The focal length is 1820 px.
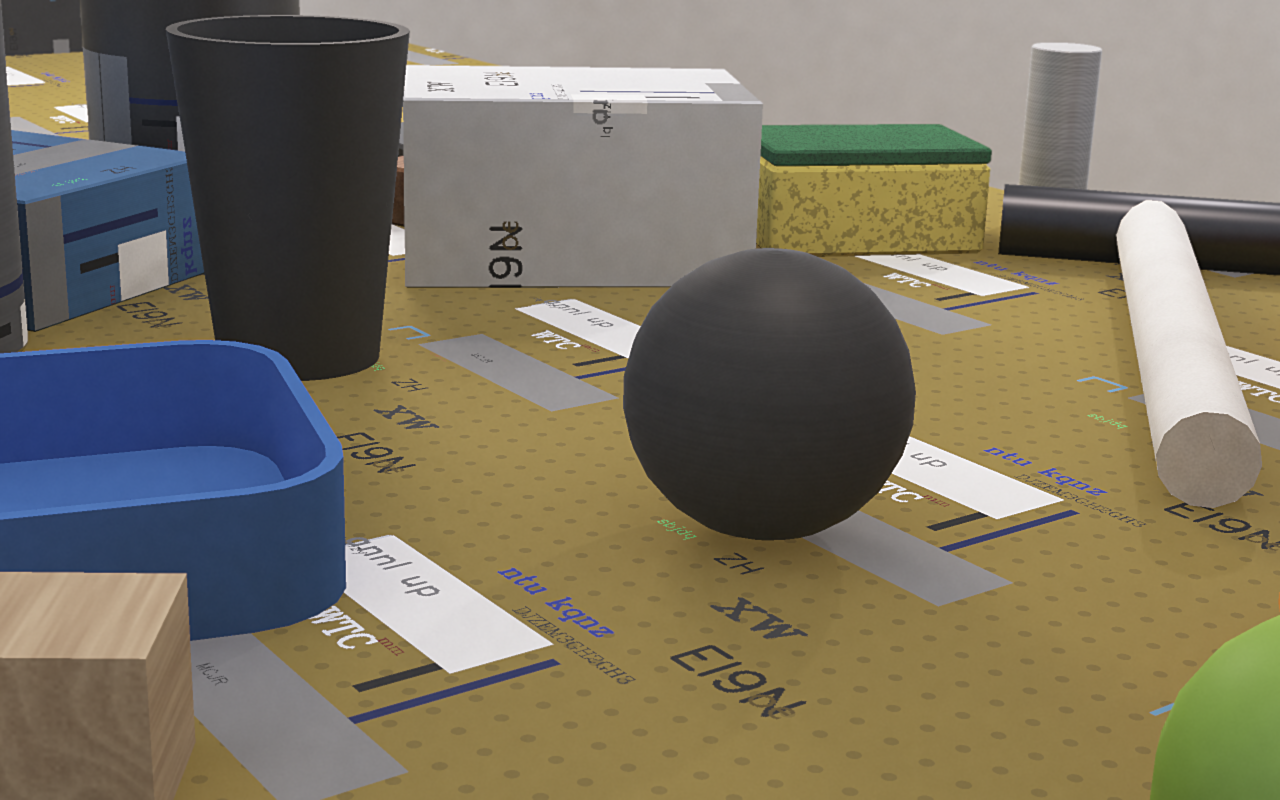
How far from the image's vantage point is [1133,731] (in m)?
0.34

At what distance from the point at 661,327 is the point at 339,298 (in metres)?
0.15

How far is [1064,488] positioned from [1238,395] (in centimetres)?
5.1

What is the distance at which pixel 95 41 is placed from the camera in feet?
2.19

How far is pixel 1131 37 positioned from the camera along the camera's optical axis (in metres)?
3.32

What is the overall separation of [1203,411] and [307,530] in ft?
0.71

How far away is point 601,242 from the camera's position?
0.63 metres

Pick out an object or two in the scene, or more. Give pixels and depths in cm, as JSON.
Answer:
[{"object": "cup", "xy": [293, 178], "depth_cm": 49.9}, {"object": "box", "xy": [575, 175], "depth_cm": 62.0}]

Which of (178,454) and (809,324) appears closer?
(809,324)

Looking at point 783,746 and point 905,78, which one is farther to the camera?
point 905,78

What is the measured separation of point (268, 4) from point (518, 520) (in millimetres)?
315

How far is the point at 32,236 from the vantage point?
55.4cm

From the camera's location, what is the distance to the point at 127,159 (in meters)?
0.61

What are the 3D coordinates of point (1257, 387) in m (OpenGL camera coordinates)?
(0.185, 0.004, -0.545)

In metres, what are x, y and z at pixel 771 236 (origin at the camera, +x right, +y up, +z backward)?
(0.049, 0.061, -0.679)

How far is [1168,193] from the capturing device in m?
3.38

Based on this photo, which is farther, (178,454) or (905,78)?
(905,78)

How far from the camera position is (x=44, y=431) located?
0.45m
